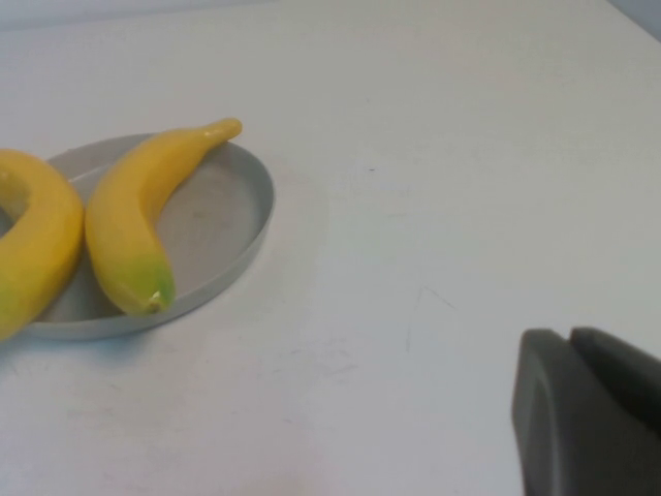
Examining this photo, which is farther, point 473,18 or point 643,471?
point 473,18

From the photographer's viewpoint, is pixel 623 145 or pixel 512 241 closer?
pixel 512 241

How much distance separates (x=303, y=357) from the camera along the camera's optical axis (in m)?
0.296

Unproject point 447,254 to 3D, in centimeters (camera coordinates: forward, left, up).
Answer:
(34.5, -7.0, 0.0)

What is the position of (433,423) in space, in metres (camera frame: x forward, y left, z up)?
(0.265, -0.047, -0.071)

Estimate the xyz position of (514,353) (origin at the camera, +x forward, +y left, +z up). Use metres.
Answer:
(0.289, -0.089, -0.046)

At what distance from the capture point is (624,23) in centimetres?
56.7

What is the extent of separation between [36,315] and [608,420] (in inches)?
10.78

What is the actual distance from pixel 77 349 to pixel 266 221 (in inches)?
4.71

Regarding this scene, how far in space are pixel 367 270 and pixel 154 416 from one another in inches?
5.25

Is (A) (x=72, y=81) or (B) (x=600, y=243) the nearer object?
(B) (x=600, y=243)

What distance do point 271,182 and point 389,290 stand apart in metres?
0.108

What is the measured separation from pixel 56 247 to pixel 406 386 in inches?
7.04

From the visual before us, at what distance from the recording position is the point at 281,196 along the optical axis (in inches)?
15.61

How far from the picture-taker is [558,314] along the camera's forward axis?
0.306 m

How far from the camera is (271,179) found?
0.382 metres

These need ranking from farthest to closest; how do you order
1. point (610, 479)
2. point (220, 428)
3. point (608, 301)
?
point (608, 301) > point (220, 428) > point (610, 479)

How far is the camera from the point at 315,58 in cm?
55.5

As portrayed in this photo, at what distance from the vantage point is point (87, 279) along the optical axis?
344mm

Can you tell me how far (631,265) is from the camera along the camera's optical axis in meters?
0.329

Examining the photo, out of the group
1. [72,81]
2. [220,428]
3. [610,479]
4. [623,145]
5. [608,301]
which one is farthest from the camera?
[72,81]

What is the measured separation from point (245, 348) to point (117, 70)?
36.2 centimetres

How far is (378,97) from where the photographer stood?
0.491m
